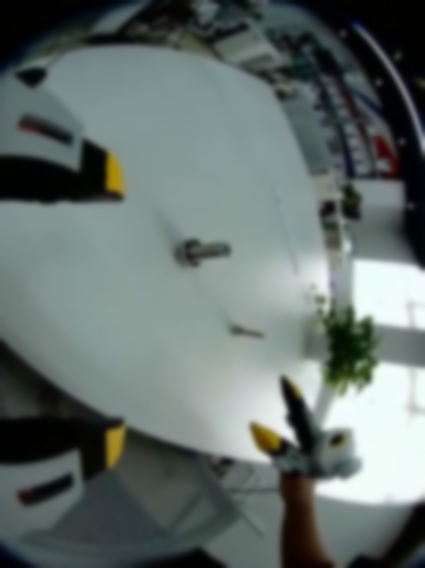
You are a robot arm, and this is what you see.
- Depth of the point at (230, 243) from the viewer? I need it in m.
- 0.330 m
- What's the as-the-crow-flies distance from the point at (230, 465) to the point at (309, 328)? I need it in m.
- 1.089 m
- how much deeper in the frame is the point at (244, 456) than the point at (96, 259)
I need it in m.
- 0.284 m
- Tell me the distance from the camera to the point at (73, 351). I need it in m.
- 0.148 m
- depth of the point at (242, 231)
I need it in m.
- 0.360 m
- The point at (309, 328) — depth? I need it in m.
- 0.829 m
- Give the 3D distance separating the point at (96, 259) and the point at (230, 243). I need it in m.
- 0.217 m
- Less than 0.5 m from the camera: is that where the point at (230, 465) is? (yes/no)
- no
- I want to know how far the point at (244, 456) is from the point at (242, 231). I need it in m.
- 0.628 m
